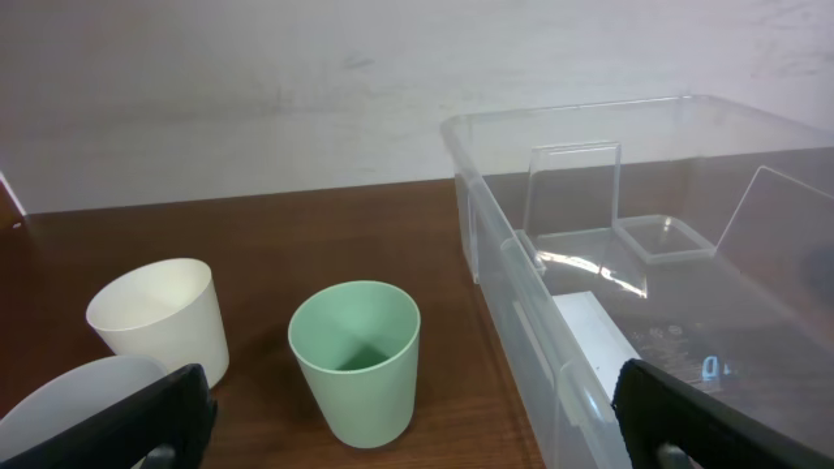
L/R offset to the white cup at pixel column 163, row 293 from the tips?
Left by 7.7 in.

How far ahead along the tool axis is the white cup at pixel column 163, row 293 from the TCP?
7.9 in.

The green cup at pixel column 355, row 326, left of the hand or right of it?
Left.

